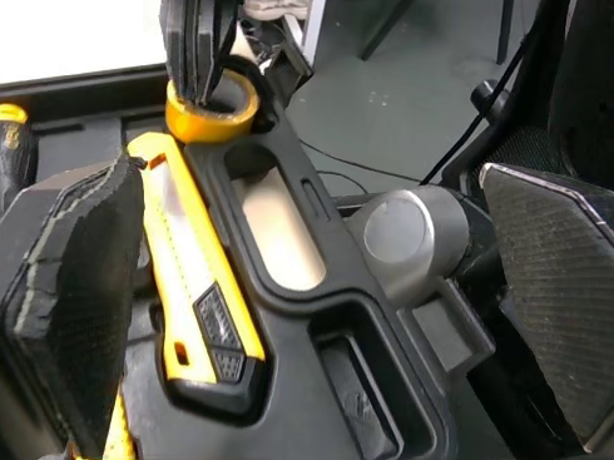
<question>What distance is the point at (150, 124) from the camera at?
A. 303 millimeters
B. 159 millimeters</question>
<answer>A</answer>
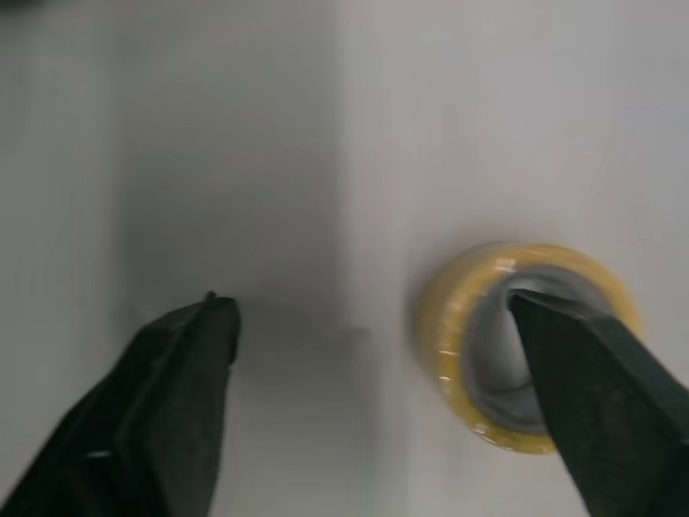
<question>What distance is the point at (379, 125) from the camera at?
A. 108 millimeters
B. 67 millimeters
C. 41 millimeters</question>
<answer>A</answer>
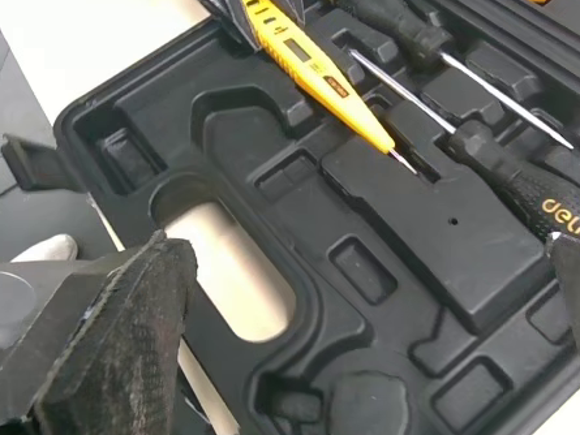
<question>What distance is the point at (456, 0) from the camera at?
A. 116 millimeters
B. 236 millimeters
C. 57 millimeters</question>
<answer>B</answer>
